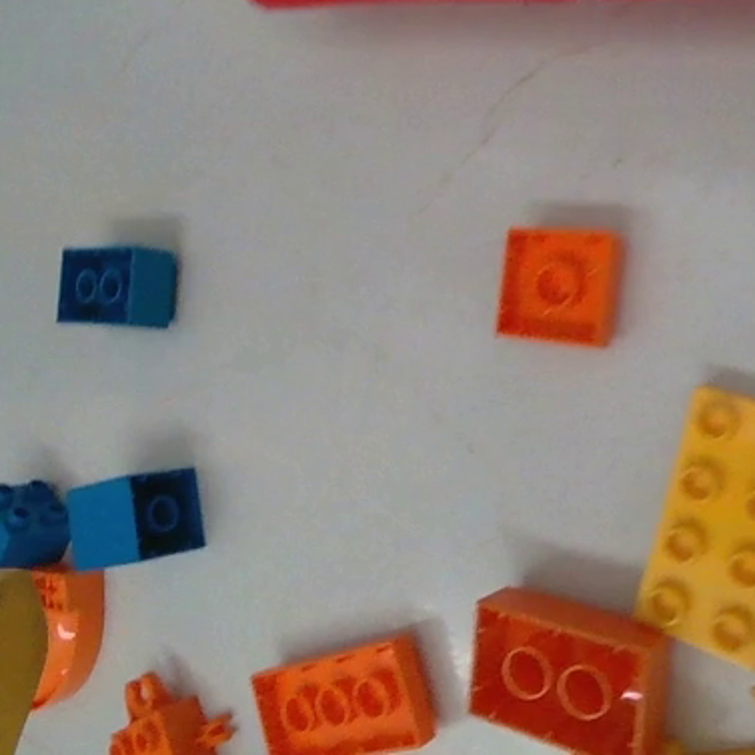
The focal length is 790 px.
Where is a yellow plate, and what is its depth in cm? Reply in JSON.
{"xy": [735, 521], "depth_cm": 19.1}
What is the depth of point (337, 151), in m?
0.28
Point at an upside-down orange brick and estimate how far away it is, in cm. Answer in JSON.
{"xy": [569, 673], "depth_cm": 20.0}
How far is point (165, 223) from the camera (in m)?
0.33
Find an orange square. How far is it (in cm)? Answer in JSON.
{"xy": [559, 283], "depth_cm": 22.2}
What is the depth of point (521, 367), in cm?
23.5
